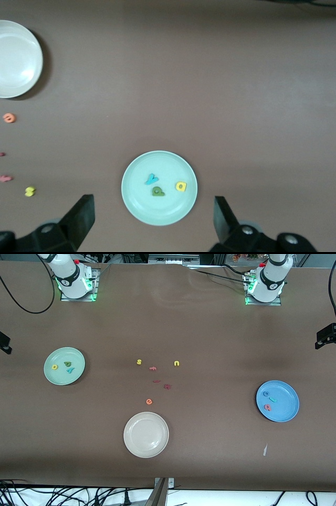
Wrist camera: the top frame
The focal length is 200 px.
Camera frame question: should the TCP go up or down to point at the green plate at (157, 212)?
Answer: Down
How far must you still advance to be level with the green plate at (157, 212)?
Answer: 0.359m
